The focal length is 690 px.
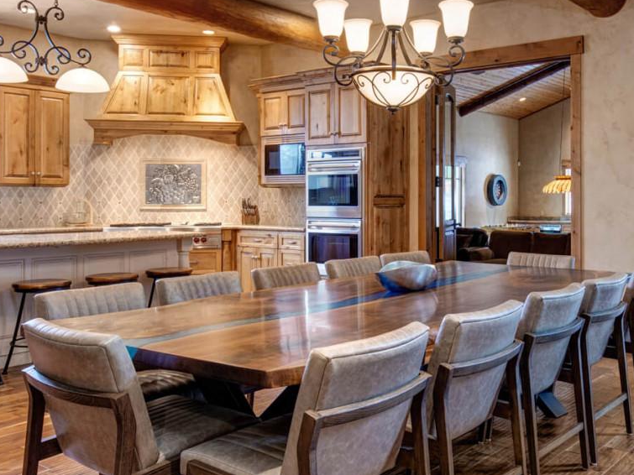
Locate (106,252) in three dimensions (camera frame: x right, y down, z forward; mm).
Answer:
(-1605, 98, 5603)

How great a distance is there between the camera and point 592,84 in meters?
5.41

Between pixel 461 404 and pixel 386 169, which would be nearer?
pixel 461 404

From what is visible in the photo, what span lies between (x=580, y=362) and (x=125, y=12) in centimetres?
563

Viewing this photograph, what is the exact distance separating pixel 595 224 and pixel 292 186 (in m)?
3.73

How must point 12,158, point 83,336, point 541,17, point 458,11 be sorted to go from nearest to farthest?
point 83,336 < point 458,11 < point 541,17 < point 12,158

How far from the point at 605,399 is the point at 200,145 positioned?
18.8ft

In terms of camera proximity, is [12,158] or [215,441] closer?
[215,441]

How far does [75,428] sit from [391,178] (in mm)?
4830

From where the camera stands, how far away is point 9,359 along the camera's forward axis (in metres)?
5.09

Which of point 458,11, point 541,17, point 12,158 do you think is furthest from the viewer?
point 12,158

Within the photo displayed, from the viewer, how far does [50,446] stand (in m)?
2.38

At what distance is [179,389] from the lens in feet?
9.78

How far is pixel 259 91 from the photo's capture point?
768 centimetres

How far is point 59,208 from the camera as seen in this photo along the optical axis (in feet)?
26.0

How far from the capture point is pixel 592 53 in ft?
17.7

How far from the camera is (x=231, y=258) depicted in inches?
316

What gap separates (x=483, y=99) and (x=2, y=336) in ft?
28.0

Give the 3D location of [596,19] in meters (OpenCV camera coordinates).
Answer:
(2.31, -1.80, 5.35)

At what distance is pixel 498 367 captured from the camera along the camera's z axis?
2327 millimetres

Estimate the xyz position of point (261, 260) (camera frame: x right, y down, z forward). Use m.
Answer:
(-0.58, 0.24, 7.72)

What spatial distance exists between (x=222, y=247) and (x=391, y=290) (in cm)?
476
